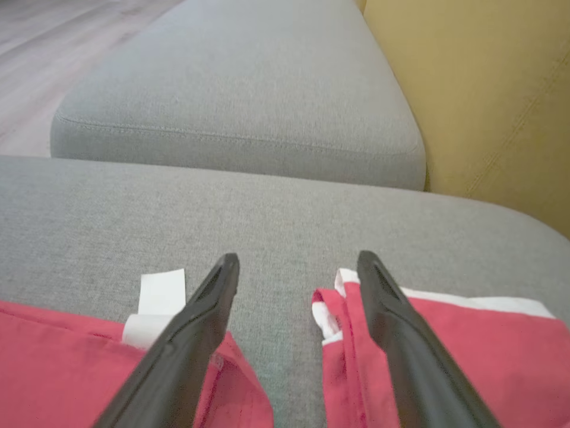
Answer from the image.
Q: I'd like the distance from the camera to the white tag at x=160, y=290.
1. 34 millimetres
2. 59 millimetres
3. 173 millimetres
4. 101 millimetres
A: 3
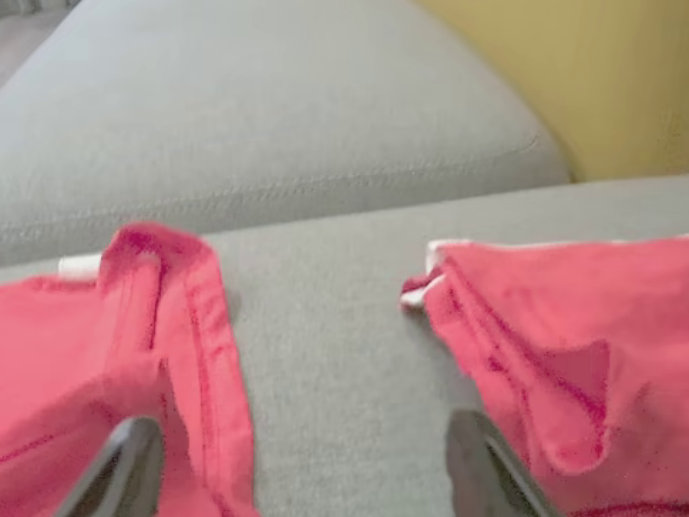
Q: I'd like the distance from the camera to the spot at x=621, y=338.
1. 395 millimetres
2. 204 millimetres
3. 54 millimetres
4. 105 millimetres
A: 2
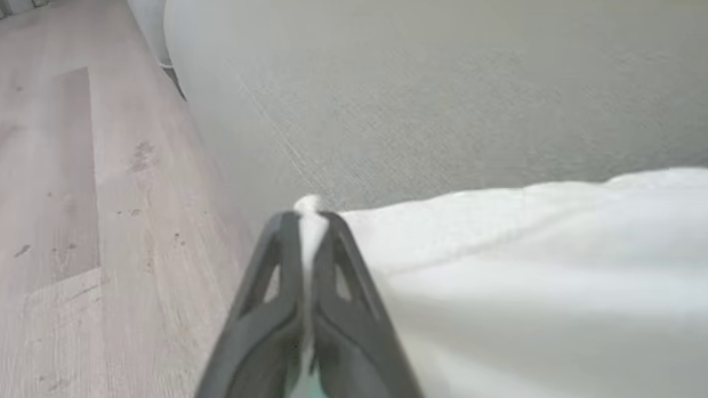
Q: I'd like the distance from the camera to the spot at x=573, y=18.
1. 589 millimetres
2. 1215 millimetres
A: 1
